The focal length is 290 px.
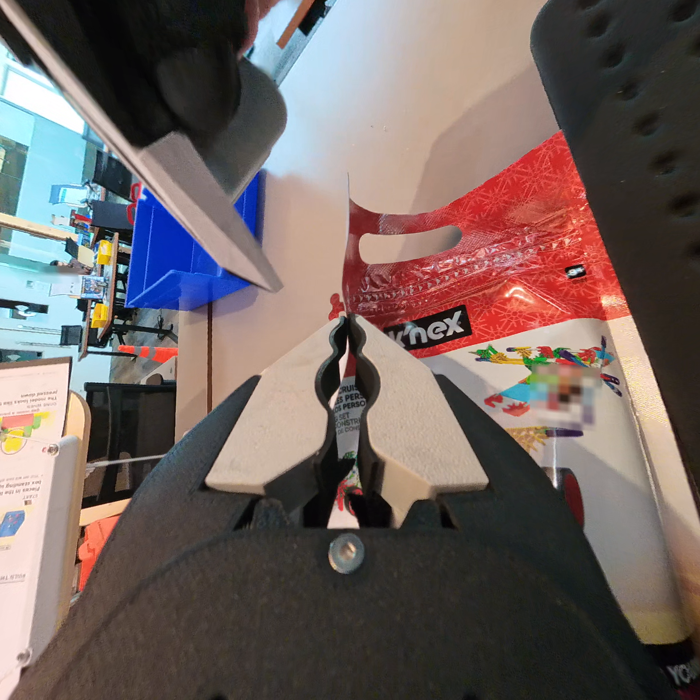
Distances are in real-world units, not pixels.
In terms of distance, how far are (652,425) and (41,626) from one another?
52.6 centimetres

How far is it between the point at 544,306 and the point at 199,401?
0.520 metres

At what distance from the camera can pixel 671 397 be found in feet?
0.413

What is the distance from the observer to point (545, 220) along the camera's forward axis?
167 millimetres

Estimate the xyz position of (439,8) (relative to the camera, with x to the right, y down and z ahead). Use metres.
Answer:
(0.073, -0.281, 0.242)

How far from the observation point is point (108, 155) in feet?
11.469

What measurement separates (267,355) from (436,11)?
36.1cm

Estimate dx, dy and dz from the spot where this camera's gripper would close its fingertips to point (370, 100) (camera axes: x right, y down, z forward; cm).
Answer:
(2.0, -22.9, 13.6)

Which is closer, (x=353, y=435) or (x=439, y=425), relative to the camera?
(x=439, y=425)

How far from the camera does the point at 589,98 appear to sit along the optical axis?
0.486 ft

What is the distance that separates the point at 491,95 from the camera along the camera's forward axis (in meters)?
0.203

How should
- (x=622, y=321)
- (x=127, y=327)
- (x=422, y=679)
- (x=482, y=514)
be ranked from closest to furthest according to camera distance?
(x=422, y=679), (x=482, y=514), (x=622, y=321), (x=127, y=327)

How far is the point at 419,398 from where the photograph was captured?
0.283 feet

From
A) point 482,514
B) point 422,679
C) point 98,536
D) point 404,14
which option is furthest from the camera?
point 98,536

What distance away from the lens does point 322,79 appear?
350 mm

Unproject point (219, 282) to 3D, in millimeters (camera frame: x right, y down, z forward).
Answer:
(-173, -90, 388)

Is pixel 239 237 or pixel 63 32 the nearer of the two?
pixel 63 32

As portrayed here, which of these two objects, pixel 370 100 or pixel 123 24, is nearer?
pixel 123 24

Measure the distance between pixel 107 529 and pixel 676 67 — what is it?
2.028 meters

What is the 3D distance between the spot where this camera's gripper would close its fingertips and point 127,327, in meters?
4.531

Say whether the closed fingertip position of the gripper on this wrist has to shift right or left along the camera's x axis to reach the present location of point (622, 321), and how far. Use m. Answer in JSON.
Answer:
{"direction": "right", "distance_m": 0.134}

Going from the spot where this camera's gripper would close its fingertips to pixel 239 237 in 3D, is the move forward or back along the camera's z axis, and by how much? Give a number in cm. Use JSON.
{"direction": "back", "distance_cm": 4.0}

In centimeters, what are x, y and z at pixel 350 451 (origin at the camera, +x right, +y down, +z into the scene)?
(0.0, 5.2, 15.2)

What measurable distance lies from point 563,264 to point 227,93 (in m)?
0.170

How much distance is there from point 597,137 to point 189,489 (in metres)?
0.222

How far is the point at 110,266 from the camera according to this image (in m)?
3.804

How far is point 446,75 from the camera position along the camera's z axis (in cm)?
23.0
